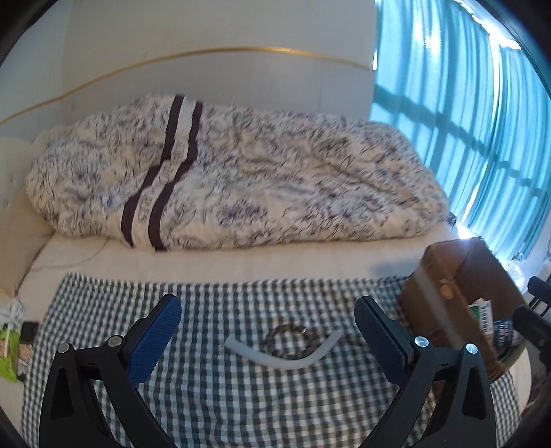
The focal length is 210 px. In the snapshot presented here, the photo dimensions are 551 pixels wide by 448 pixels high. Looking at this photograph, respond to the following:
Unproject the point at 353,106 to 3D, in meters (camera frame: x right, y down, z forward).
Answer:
(0.489, -0.736, 0.964)

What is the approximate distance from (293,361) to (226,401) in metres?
0.116

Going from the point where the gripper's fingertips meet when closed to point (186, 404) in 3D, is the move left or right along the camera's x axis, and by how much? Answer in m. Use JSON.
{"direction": "left", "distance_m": 0.112}

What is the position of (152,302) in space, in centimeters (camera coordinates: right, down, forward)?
(-21.7, 12.4, 34.7)

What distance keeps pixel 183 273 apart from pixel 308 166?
0.502m

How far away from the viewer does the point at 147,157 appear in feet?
1.918

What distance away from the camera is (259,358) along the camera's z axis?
282mm

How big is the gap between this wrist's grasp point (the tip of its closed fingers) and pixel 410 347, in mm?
90

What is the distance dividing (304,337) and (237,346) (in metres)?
0.109

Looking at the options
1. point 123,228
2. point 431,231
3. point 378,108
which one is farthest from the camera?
point 378,108

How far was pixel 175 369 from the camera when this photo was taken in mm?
253

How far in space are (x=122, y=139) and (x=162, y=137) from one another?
0.158 meters

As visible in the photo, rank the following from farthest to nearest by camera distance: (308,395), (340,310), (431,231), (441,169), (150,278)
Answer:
(441,169), (431,231), (150,278), (340,310), (308,395)

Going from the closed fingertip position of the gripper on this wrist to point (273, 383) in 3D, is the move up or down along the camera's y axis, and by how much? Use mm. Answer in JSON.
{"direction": "down", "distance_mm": 176}

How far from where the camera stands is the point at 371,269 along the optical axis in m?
0.434

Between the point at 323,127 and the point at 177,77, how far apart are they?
803 mm

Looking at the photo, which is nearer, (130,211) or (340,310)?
(340,310)

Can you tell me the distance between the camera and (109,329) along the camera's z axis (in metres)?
0.282

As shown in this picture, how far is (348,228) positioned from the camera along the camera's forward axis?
18.53 inches

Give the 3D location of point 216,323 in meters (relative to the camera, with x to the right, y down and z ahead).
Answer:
(-0.086, 0.146, 0.329)

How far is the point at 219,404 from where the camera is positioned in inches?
8.56

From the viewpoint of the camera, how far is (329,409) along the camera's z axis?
0.216m

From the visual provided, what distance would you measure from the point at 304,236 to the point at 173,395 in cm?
40.3

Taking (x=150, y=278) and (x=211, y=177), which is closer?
(x=150, y=278)

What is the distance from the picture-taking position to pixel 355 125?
0.682 m

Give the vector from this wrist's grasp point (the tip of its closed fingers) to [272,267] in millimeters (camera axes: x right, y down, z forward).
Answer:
(12, 29, 311)

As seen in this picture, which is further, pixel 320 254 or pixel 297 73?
pixel 297 73
